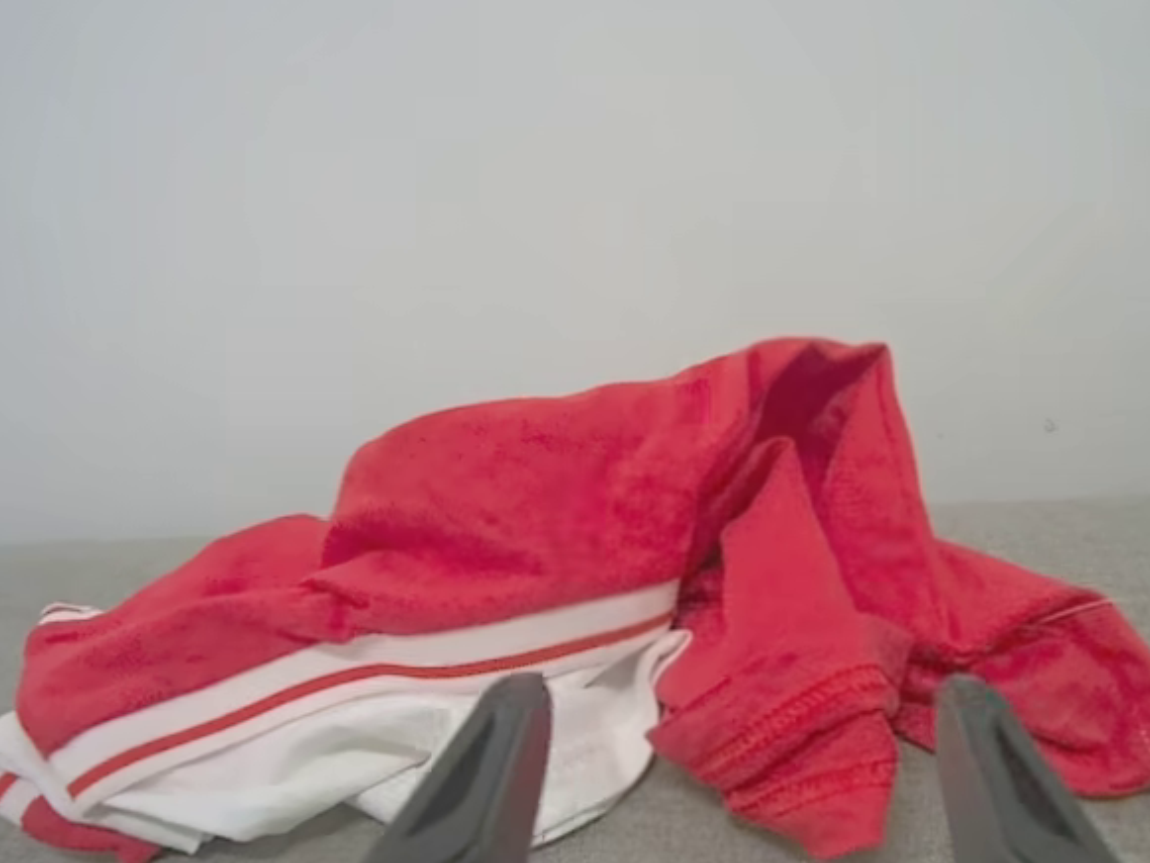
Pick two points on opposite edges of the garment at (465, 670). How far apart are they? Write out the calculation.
Physical span ≈ 24.1 cm
Opposite edges: (44, 760), (991, 558)
Apparent span = √((991 - 44)² + (760 - 558)²) = 968 px
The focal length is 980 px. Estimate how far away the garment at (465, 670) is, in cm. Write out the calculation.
Depth = focal length × physical span / apparent span = 980 × 24.1 / 968 = 24.4 cm
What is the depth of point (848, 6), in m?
0.47
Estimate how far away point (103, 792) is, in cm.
22.9
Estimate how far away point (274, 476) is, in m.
0.60
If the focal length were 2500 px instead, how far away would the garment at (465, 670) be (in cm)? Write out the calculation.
Depth = focal length × physical span / apparent span = 2500 × 24.1 / 968 = 62.2 cm
